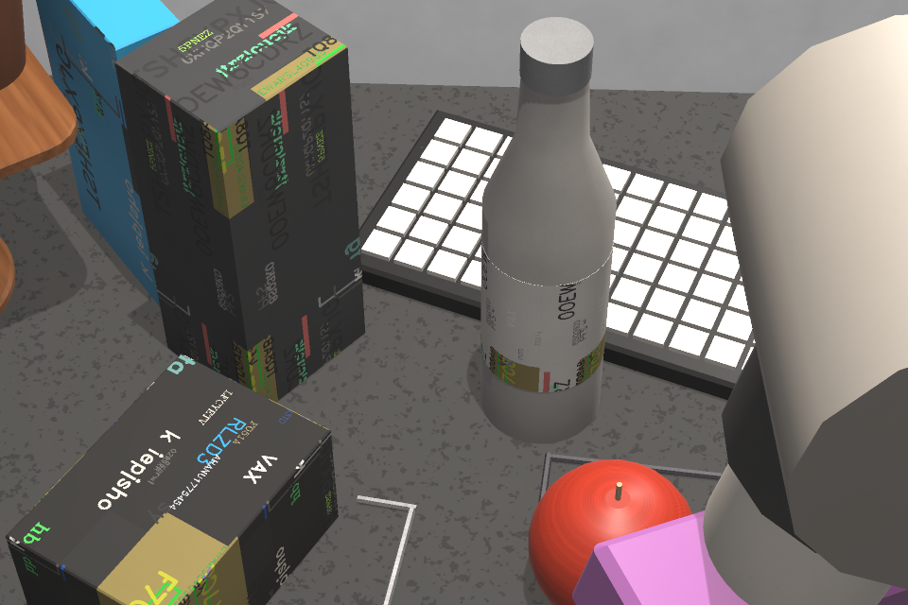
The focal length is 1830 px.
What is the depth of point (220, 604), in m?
0.794
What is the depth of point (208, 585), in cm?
77.5
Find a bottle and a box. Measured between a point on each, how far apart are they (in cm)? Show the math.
Bottle: pixel (547, 249), depth ~ 79.6 cm
Box: pixel (248, 190), depth ~ 80.4 cm
Gap in the image plane ~ 13.4 cm
Depth gap = 80.4 - 79.6 = 0.8 cm
Straight-line distance = sqrt(gap in the image plane**2 + depth gap**2) = sqrt(13.4**2 + 0.8**2) = 13.4 cm
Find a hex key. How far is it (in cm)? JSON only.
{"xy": [581, 460], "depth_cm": 88.8}
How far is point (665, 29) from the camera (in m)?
1.494
